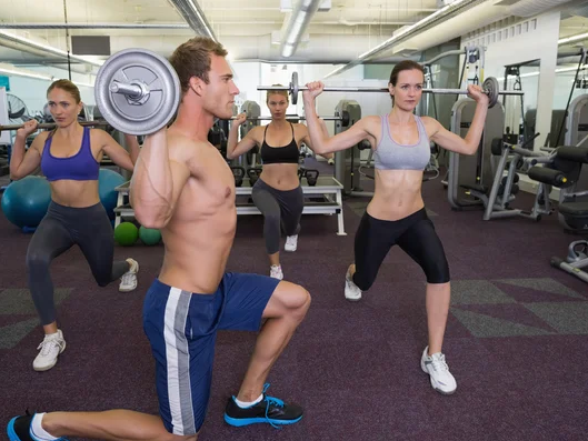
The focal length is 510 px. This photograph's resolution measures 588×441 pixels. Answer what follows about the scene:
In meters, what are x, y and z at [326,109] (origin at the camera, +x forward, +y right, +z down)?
(13.04, 0.82, -2.82)

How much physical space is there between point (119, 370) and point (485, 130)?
485 centimetres

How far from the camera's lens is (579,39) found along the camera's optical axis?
20.8 ft

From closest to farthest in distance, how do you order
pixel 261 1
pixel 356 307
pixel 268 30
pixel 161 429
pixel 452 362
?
pixel 161 429, pixel 452 362, pixel 356 307, pixel 261 1, pixel 268 30

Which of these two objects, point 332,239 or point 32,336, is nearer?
point 32,336

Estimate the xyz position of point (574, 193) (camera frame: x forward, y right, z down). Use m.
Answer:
(4.17, 2.26, -0.22)

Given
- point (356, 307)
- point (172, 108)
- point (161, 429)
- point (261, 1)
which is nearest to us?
point (172, 108)

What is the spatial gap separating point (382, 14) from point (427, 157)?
337 inches

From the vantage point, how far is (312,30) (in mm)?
11259

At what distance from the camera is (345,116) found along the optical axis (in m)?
5.81

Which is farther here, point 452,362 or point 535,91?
point 535,91

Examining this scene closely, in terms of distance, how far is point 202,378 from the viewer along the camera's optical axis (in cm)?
137

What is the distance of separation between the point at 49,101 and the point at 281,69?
42.7ft

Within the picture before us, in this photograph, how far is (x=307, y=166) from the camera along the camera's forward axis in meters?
11.1

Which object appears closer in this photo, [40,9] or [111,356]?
[111,356]

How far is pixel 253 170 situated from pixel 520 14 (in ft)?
13.2

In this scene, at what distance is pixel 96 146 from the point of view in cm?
235

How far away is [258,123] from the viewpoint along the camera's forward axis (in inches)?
325

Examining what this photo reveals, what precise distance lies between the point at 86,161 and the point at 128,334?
2.81 ft

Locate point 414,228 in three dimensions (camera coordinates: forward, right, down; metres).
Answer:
(2.12, 0.49, 0.03)

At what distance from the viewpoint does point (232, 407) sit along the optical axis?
1.73 metres

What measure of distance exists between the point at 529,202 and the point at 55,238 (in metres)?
5.62

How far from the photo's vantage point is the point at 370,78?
13372 millimetres
